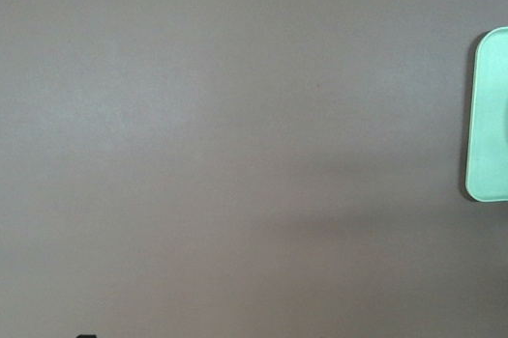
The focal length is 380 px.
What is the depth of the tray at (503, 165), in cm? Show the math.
Real size ~ 26.7 cm
Edges: (502, 28), (502, 200)
Apparent size = 200 - 28 = 172 px
Depth = focal length * real size / apparent size = 380 * 26.7 / 172 = 59.0 cm
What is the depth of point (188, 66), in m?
0.582
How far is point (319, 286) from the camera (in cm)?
66.4
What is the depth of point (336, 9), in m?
0.561
